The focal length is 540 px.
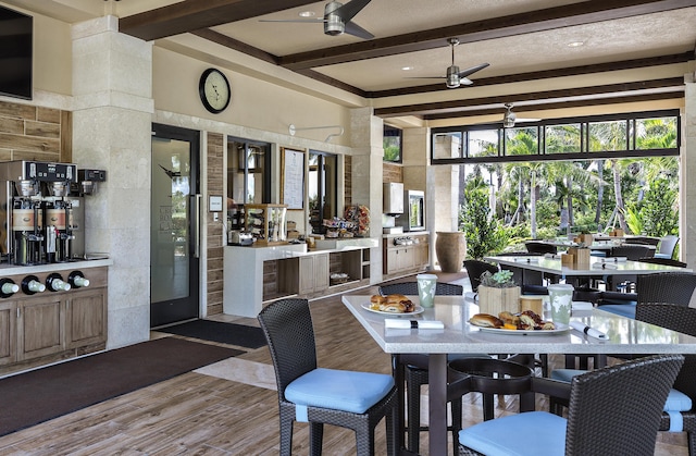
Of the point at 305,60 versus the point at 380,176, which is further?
the point at 380,176

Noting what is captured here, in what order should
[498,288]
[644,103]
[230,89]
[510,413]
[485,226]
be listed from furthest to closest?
[485,226], [644,103], [230,89], [510,413], [498,288]

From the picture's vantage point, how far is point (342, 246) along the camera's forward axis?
323 inches

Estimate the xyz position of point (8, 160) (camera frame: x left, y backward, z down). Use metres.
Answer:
(2.91, -4.63, -0.58)

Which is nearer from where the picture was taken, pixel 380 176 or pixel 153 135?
pixel 153 135

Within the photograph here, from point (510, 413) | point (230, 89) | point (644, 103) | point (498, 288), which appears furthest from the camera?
point (644, 103)

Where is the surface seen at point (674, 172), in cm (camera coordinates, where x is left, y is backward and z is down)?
(-1056, -1748, -179)

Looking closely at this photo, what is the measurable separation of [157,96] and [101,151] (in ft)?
3.93

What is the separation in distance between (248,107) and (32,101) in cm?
289

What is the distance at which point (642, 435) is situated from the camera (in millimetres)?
1551

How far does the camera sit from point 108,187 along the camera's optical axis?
4.95 meters

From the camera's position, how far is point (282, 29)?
6.23 m

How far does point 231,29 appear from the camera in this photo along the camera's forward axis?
20.5 ft

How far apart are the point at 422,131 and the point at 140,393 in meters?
8.92

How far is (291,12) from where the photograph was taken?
226 inches

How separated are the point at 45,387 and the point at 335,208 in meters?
5.91

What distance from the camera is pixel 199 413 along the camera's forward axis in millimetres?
3441

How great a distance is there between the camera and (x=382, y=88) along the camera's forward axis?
935 centimetres

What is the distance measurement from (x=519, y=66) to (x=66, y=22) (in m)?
5.94

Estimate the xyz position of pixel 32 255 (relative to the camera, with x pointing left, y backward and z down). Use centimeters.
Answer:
(257, -441, 22)

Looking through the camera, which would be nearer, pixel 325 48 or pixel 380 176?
pixel 325 48

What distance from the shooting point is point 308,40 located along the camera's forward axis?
668 centimetres

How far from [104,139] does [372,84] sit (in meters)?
5.09
